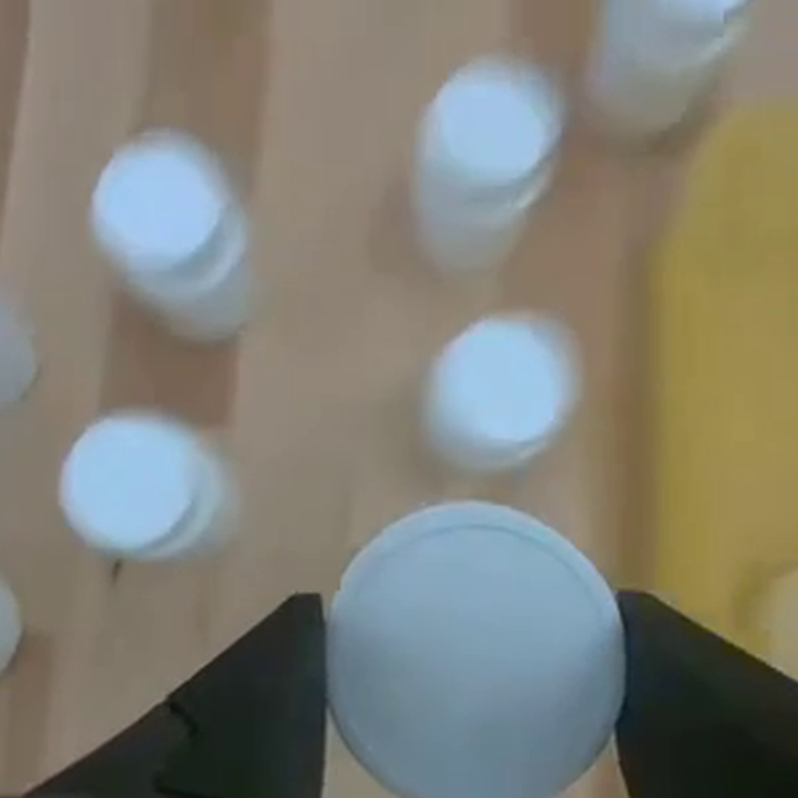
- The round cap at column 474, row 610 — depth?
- approx. 9.9 centimetres
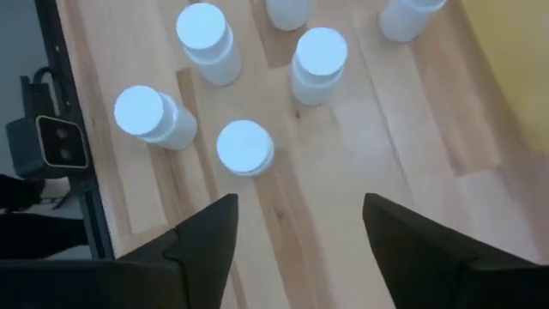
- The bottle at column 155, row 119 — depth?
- approx. 19.2 centimetres
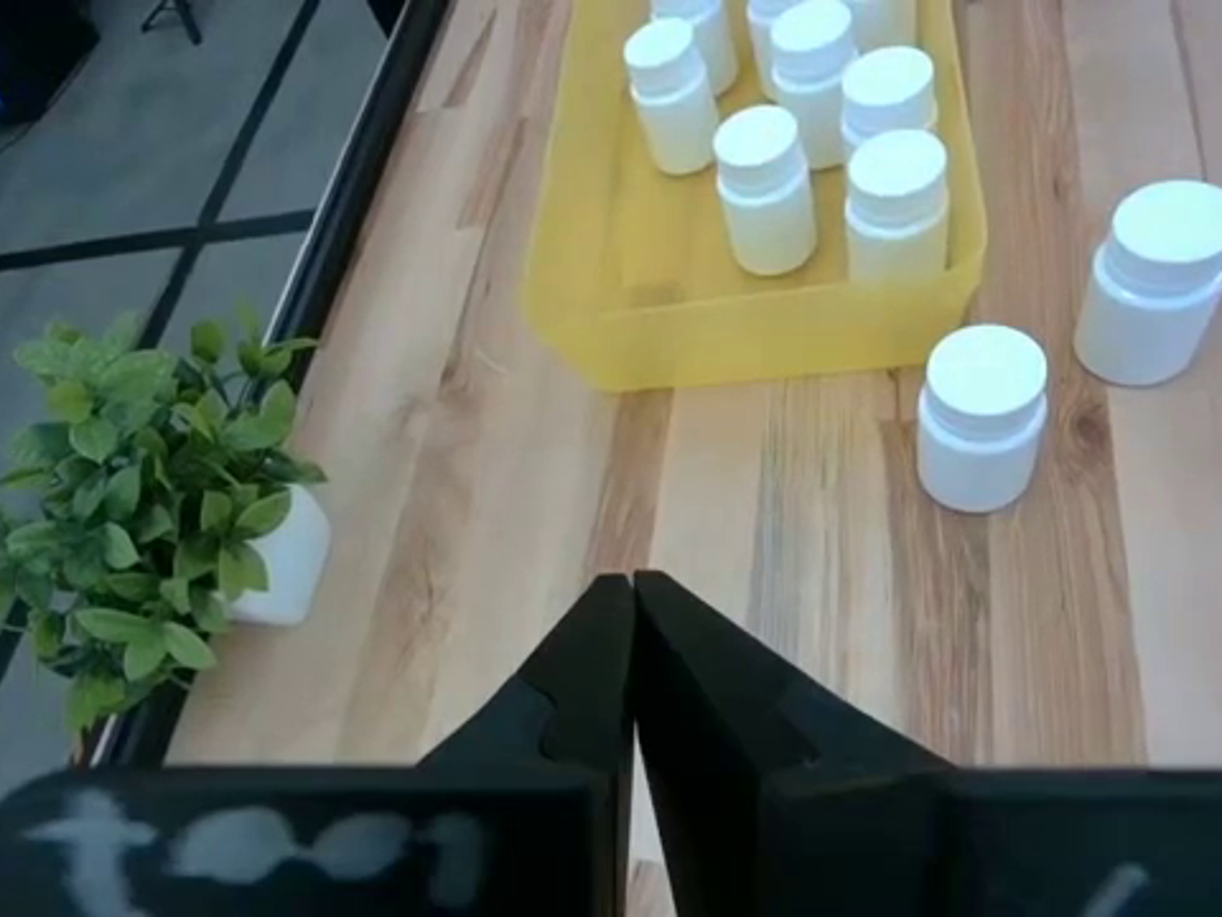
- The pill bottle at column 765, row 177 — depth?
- approx. 34.5 centimetres
